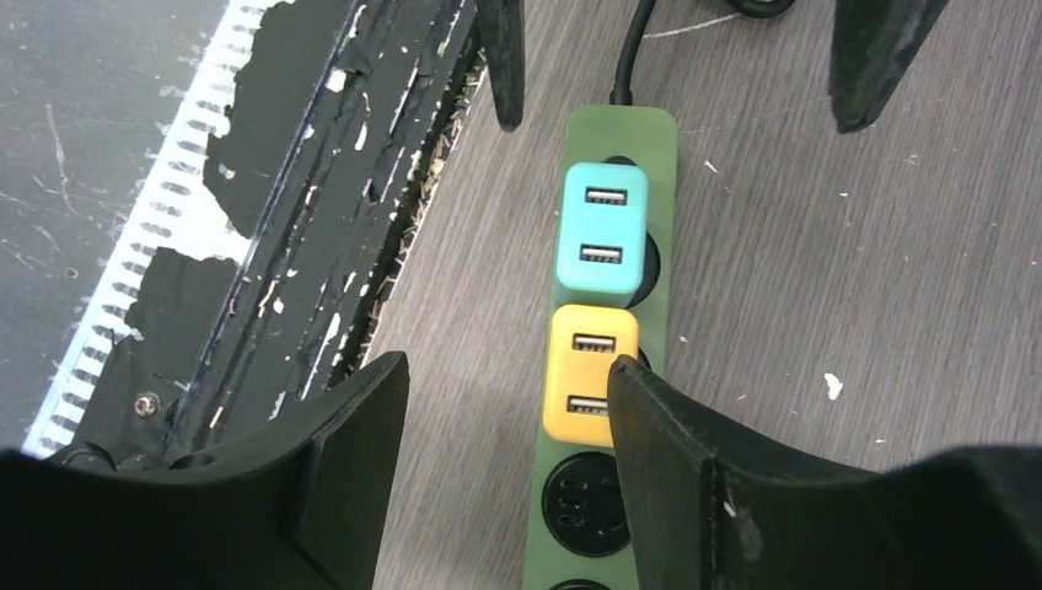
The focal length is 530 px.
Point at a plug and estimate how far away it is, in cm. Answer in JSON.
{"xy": [599, 267], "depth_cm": 15.5}
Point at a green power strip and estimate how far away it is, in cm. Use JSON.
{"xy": [630, 132], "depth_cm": 21.1}
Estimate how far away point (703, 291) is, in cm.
22.7
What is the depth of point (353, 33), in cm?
26.0
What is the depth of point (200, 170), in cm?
25.5
